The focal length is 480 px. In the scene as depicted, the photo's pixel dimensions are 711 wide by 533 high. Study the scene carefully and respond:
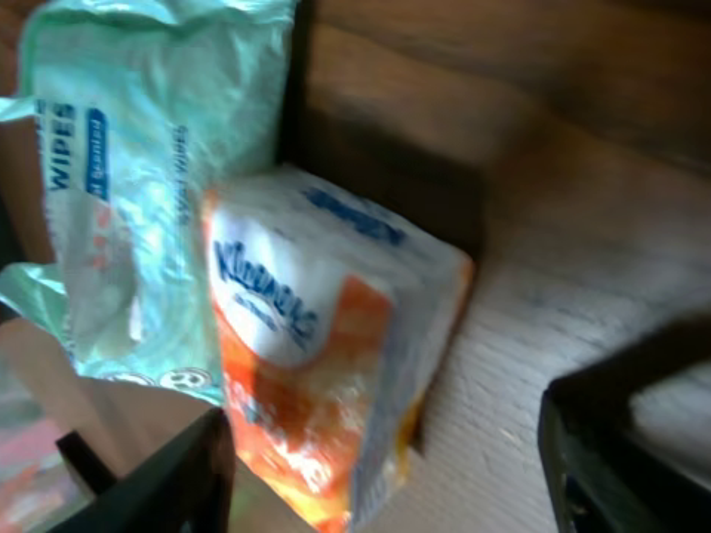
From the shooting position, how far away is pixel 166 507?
68mm

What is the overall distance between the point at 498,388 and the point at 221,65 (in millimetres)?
86

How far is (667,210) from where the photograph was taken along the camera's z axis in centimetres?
6.7

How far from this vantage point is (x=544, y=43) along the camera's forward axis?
0.226 feet

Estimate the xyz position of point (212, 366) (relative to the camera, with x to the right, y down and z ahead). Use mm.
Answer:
(-38, 27, 129)

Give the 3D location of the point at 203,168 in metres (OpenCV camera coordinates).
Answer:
(-0.031, -0.020, 0.099)

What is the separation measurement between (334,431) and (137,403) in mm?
260

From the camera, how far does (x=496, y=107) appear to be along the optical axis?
77mm

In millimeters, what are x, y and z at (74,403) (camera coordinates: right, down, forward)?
(-265, 130, 463)

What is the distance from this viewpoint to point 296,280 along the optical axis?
0.269ft

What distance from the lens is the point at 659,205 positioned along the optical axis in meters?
0.067

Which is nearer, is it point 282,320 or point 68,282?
point 282,320

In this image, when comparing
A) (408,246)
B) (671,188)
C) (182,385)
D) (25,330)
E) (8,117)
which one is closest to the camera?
(671,188)

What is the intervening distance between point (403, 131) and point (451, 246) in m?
0.024

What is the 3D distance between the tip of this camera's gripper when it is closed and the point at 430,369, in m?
0.019

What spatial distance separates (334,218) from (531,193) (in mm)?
35

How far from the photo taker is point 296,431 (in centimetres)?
9.4

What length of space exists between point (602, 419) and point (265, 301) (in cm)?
6.1

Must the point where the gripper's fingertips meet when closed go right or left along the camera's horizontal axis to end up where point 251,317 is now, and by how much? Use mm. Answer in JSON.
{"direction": "left", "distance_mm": 23}

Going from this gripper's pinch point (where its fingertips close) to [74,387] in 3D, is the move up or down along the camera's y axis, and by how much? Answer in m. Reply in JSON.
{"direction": "down", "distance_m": 0.072}

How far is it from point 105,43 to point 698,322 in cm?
11.5

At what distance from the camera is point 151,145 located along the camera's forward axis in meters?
0.094

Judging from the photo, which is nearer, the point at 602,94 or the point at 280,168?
the point at 602,94

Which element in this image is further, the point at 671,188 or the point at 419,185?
the point at 419,185

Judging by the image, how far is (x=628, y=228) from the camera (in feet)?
0.234

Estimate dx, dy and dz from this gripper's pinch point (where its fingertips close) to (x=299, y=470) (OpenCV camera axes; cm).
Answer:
(-1.5, 0.7, 0.3)

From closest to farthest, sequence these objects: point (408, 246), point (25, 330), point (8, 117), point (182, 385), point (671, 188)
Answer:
point (671, 188)
point (408, 246)
point (8, 117)
point (182, 385)
point (25, 330)
